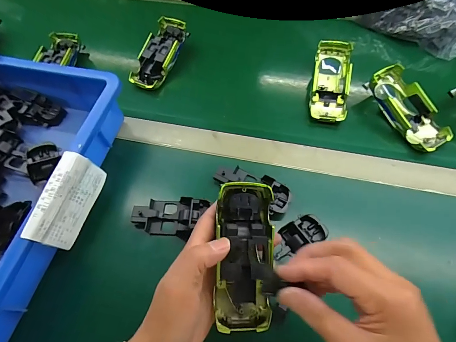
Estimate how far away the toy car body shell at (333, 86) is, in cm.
44.7
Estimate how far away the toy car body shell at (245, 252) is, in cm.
27.4
